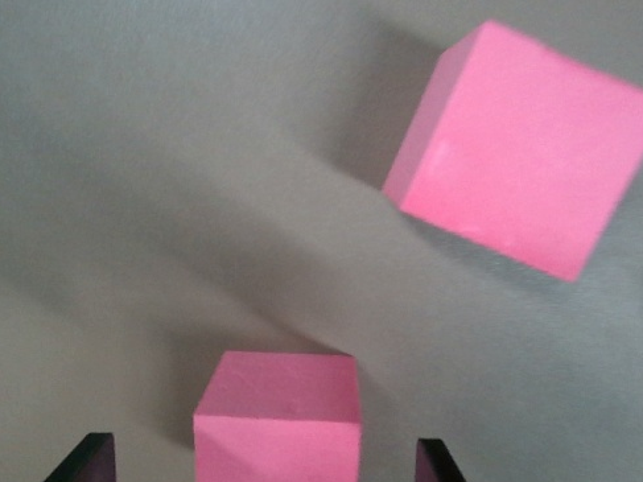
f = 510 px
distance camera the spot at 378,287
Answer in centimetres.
The camera is 22.6 cm from the spot at 378,287.
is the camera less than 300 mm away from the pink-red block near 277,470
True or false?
true
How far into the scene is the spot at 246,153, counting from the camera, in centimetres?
About 21.6 cm.
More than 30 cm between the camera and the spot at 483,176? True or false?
false
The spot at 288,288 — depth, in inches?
The camera is 8.9 in from the spot at 288,288.
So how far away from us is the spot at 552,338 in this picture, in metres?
0.230 m from the camera.
